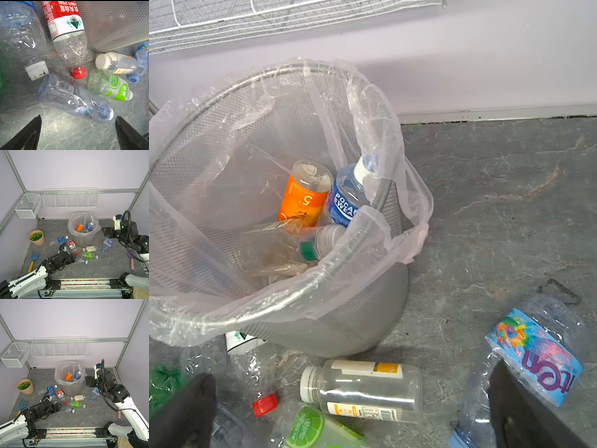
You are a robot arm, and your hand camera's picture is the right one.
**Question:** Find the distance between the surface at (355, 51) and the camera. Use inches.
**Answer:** Approximately 22.8 in

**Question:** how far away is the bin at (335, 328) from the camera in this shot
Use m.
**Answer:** Approximately 0.331 m

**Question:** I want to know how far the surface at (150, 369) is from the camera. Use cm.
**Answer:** Approximately 52.0 cm

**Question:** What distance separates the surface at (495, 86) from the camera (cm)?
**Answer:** Approximately 59.4 cm

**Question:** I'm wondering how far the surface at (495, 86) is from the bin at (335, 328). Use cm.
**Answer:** Approximately 50.0 cm

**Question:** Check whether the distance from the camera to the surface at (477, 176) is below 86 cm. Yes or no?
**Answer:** Yes

